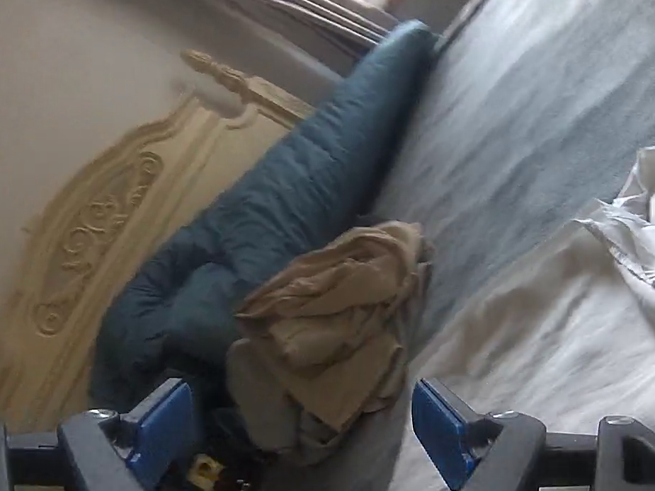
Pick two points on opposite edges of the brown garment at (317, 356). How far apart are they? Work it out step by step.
Physical size ≈ 35.8 cm
Endpoints: (297, 449), (346, 232)
Size in pixels = √((346 − 297)² + (449 − 232)²) = 222 px
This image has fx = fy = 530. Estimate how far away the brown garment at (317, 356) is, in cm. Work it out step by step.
Distance = focal length × physical size ÷ size in pixels = 530 × 35.8 ÷ 222 = 85.5 cm
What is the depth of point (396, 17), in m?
2.16
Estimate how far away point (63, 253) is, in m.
1.55
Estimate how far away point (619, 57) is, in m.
0.52
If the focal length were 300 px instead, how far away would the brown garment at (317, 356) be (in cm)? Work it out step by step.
Distance = focal length × physical size ÷ size in pixels = 300 × 35.8 ÷ 222 = 48.4 cm
